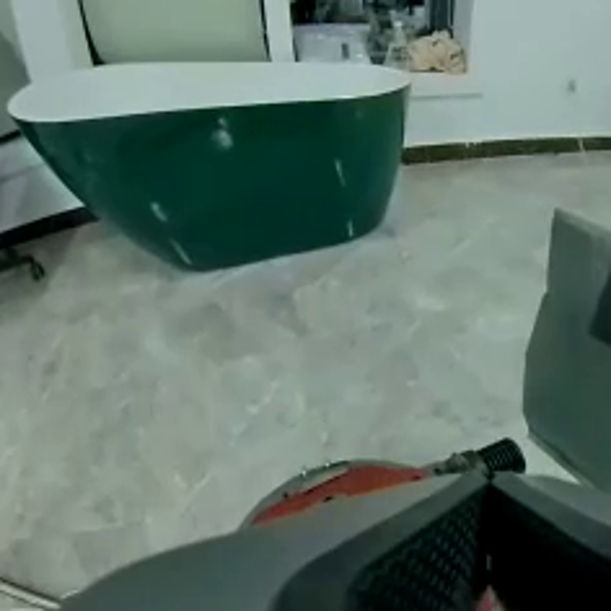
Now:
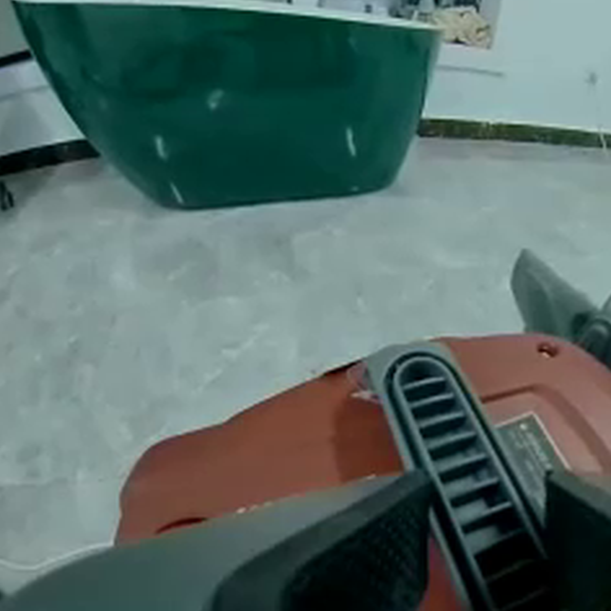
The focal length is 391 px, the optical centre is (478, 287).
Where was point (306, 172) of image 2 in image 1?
[300, 229]
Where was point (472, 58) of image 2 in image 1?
[449, 84]
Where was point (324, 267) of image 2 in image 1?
[323, 321]
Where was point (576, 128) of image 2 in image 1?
[558, 135]
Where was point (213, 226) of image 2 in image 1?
[225, 287]
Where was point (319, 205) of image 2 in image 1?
[316, 255]
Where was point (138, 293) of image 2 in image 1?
[170, 358]
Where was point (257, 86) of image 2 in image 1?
[245, 167]
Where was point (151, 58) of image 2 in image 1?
[147, 157]
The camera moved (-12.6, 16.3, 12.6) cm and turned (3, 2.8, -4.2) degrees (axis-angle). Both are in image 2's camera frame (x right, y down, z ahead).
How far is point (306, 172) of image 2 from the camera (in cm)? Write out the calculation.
Match in image 1: (300, 229)
Lens distortion: too large to triangulate
Estimated depth ≈ 106.2 cm
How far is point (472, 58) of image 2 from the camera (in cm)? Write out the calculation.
Match in image 1: (449, 84)
Lens distortion: too large to triangulate
Estimated depth ≈ 161.5 cm
